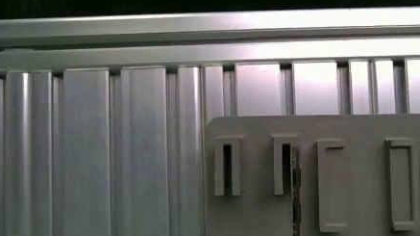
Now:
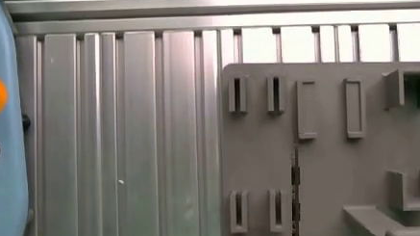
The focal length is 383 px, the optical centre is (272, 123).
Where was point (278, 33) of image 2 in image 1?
[288, 69]
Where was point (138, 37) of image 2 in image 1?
[86, 75]
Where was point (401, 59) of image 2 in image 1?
out of view
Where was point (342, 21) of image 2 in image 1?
[381, 53]
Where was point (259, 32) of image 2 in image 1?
[260, 68]
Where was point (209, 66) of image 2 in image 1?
[187, 118]
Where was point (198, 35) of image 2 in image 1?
[172, 72]
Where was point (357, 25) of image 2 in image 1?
[402, 59]
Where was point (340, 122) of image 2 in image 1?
[380, 206]
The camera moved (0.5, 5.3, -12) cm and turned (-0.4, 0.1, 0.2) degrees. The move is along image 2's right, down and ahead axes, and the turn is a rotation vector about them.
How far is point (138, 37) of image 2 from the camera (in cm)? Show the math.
Same point in image 1: (86, 75)
Lens distortion: small
Without the rotation = (86, 75) rotated by (0.4, -0.1, -0.2) degrees = (85, 73)
Shift in x = 85 - 138 = -53 px
Pixels from centre = 85 - 272 = -187 px
Depth = (focal length × move right - pixels from centre × move ahead) / shift = (383 × 0.5 - (-187) × (-12)) / (-53) = (191.5 - 2244) / (-53) = -2052.5 / (-53) = 38.7 cm
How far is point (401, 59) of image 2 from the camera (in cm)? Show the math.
Same point in image 1: out of view, so can't triangulate
Estimated depth ≈ 38.2 cm
